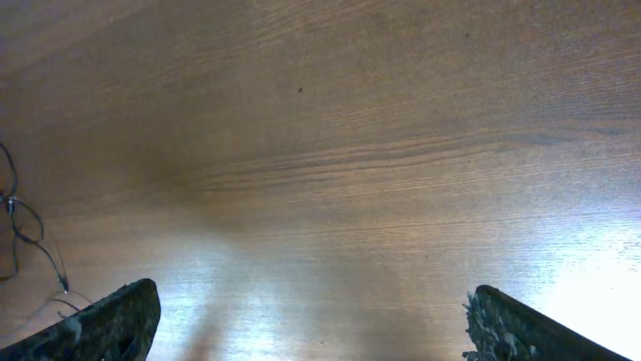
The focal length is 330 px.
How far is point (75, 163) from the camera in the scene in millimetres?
553

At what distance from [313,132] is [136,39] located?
29.6cm

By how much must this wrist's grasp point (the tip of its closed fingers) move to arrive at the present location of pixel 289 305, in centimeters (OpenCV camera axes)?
(-3.9, 14.3, 36.7)

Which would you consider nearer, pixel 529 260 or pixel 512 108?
pixel 512 108

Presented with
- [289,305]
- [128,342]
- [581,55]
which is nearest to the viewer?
[128,342]

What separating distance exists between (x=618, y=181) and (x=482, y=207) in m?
0.12

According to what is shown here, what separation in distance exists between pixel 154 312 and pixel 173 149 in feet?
1.39

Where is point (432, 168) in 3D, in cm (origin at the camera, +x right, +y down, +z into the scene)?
(12.6, -1.2, 35.9)

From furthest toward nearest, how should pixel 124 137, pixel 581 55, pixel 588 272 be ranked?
pixel 124 137
pixel 588 272
pixel 581 55

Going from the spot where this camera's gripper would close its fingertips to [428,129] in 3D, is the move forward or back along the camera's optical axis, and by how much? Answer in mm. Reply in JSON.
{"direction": "forward", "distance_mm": 257}

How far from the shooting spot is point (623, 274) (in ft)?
1.04

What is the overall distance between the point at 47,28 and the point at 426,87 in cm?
58.5

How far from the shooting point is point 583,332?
34.2 centimetres

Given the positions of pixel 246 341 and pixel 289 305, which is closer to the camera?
pixel 289 305

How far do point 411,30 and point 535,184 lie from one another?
20.2 centimetres

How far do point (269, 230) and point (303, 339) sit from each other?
168 mm

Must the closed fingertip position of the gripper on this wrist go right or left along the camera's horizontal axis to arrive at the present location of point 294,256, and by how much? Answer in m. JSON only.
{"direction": "left", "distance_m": 0.031}

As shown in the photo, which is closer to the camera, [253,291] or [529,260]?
[529,260]

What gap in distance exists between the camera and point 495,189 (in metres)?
0.34

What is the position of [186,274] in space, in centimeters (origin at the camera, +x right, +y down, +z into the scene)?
(-20.9, 15.0, 51.8)

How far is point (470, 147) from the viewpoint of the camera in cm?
34.1

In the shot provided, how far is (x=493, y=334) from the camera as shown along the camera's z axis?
8.3cm

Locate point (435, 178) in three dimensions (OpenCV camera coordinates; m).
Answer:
(0.130, -0.001, 0.360)

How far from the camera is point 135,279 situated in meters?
0.56

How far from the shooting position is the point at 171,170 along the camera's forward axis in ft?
1.59

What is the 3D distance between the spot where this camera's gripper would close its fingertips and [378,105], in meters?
0.30

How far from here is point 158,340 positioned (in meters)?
0.57
